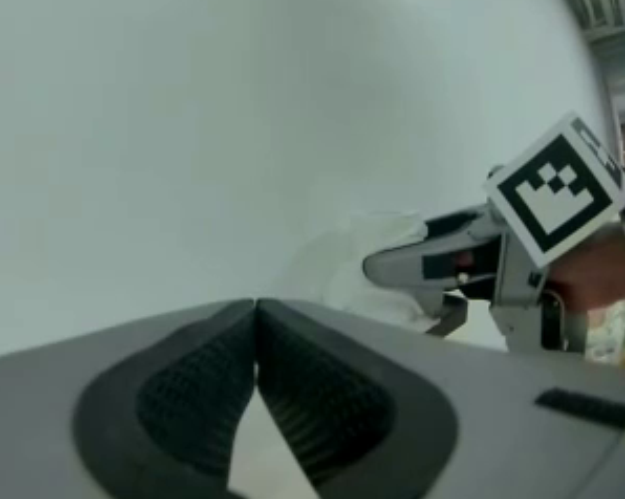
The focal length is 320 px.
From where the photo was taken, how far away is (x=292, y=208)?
0.942 feet

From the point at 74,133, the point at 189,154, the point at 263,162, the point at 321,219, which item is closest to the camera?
the point at 74,133

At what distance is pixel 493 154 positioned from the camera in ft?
1.772

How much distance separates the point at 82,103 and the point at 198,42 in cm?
10.8

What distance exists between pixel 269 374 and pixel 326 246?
211 mm

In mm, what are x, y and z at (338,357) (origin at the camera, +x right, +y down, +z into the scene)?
(7, 27, 84)

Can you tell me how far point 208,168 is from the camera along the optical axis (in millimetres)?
234

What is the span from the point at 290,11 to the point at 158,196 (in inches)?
8.93

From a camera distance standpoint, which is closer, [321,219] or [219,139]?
[219,139]

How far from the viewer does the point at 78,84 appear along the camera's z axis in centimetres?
16.2

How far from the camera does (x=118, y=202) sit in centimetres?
19.7

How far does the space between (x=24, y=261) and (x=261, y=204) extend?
0.613 ft

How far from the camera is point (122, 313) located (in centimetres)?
21.3

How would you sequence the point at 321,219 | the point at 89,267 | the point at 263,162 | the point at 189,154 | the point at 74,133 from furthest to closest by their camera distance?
the point at 321,219 → the point at 263,162 → the point at 189,154 → the point at 89,267 → the point at 74,133

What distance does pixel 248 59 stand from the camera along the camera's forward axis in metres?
0.238

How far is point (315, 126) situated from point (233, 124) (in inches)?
3.46

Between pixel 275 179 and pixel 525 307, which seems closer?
pixel 525 307

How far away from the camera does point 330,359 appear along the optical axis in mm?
86

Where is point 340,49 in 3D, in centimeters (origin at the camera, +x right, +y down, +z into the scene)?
(3.9, -21.4, 30.1)

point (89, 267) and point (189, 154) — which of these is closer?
point (89, 267)

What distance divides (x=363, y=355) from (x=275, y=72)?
258mm

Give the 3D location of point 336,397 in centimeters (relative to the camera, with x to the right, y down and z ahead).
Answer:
(0.7, 3.9, 8.6)

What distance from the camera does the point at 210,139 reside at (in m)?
0.231
